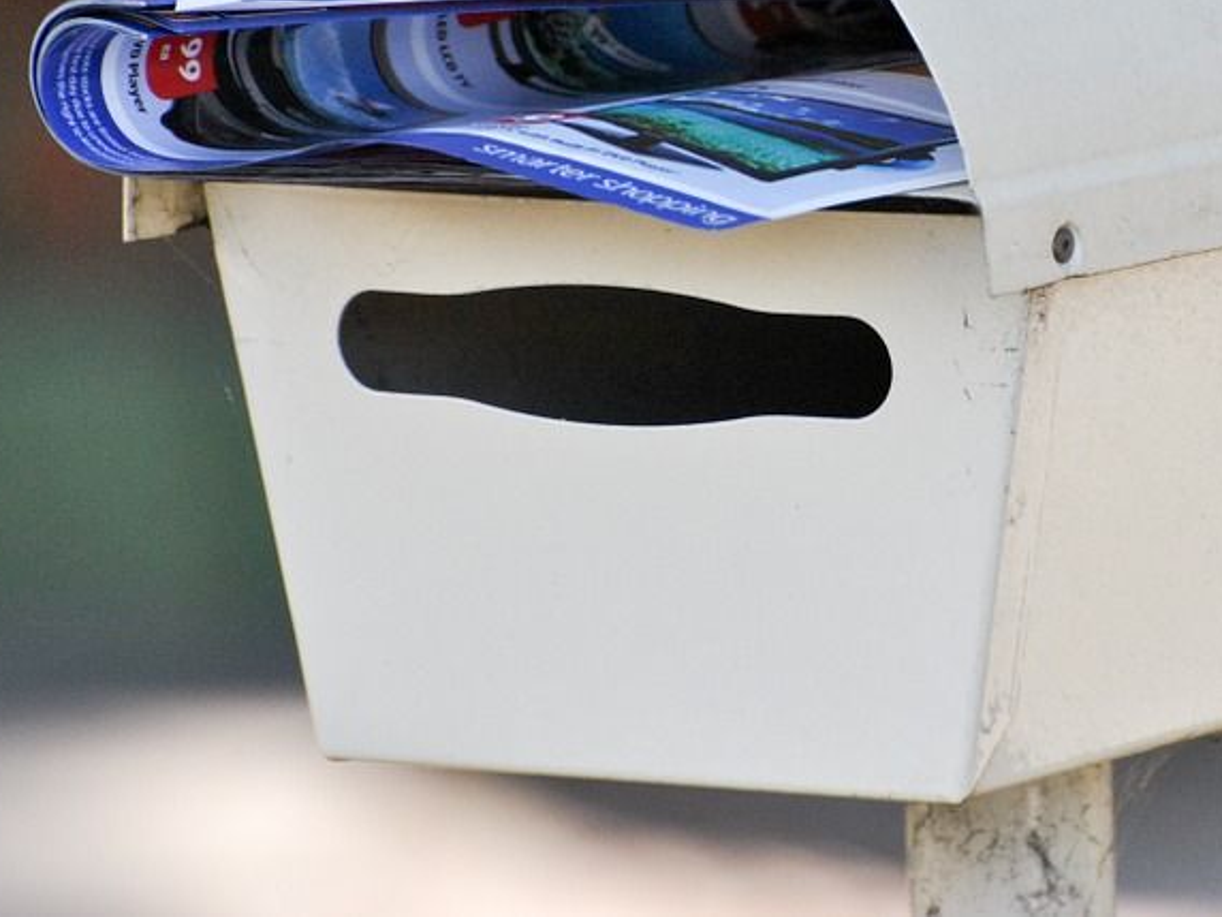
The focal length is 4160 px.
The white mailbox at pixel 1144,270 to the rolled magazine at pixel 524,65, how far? Looks like 232 mm.
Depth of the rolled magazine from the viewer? It's roughly 1155 mm from the lens.
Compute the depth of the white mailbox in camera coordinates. I'd estimate 1000 mm.
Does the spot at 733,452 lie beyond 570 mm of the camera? Yes
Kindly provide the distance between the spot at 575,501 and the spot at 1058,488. My estimate is 127 mm.
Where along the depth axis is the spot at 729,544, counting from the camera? I'd estimate 1021 mm.
